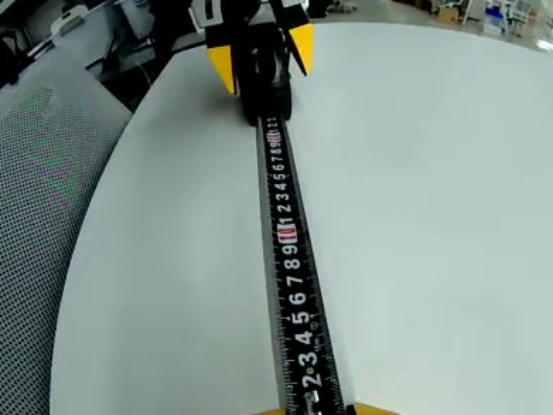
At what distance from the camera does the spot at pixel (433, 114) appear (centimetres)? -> 23.6 centimetres
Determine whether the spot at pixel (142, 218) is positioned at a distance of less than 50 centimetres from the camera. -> yes
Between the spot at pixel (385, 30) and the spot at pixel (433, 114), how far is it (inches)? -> 12.4 inches
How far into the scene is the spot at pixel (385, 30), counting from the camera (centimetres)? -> 44.3 centimetres
